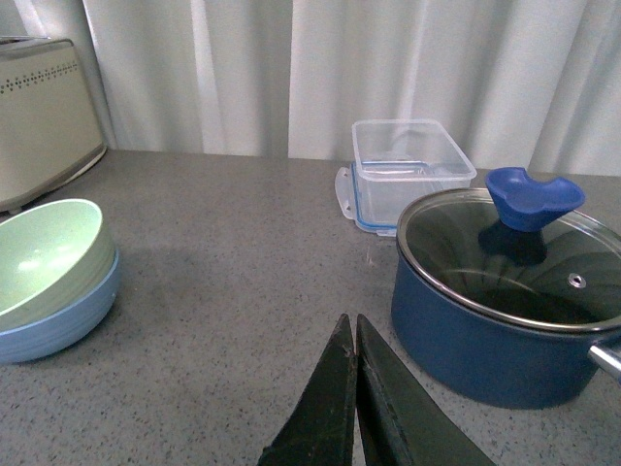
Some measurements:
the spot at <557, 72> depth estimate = 52.3 cm.
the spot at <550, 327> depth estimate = 20.8 cm.
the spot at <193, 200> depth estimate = 52.2 cm.
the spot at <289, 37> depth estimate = 55.5 cm.
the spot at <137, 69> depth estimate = 59.1 cm.
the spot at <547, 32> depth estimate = 49.4 cm.
